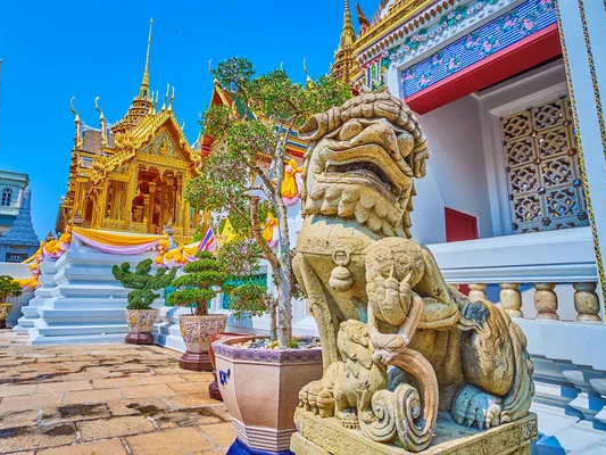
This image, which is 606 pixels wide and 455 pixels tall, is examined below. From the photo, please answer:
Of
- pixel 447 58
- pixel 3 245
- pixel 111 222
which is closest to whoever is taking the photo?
pixel 447 58

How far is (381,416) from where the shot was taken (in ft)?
3.47

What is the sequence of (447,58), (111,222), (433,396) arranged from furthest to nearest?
(111,222), (447,58), (433,396)

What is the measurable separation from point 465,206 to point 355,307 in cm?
410

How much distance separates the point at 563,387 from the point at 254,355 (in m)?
1.65

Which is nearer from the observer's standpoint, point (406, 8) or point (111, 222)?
point (406, 8)

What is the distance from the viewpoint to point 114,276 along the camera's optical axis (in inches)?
307

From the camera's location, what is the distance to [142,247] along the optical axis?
853cm

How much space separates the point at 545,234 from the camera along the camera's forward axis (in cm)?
273

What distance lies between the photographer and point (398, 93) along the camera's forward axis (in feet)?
14.6

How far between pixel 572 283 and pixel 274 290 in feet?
9.01

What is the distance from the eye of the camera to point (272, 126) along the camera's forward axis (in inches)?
118

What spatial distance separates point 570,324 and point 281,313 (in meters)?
1.53

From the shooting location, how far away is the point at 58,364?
4634 mm

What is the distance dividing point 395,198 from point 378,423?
742mm

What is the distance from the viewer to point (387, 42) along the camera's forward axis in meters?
4.49

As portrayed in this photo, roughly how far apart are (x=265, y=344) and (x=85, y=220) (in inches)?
521

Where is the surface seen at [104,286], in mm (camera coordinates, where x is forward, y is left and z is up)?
(7859, 4168, -1226)

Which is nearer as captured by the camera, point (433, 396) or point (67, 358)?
point (433, 396)

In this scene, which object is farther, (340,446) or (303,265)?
(303,265)

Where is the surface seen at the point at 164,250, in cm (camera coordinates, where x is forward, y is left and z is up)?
(855, 314, -53)

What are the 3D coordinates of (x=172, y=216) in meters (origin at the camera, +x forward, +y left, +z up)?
(13.02, 4.51, 0.37)

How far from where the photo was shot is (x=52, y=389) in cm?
335
